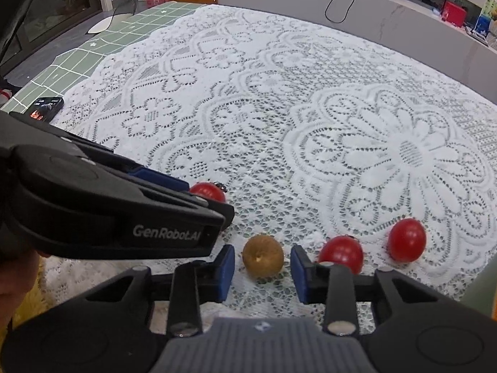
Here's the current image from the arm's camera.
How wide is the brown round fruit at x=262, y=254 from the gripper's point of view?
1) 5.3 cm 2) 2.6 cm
2
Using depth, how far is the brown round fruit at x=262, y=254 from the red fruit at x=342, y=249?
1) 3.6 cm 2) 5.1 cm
2
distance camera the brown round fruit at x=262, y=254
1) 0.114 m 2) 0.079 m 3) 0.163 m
3
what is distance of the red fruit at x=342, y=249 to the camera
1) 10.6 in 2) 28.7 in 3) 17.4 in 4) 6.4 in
4
